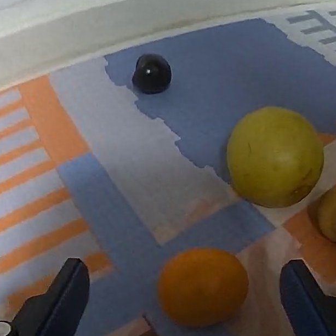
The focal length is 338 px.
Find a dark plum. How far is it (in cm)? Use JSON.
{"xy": [151, 72], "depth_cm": 22.8}
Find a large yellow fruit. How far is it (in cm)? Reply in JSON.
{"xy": [275, 156], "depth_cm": 14.7}
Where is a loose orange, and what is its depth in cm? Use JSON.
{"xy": [202, 286], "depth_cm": 11.8}
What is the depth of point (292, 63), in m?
0.283
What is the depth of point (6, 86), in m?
0.247
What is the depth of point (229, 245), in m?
0.159
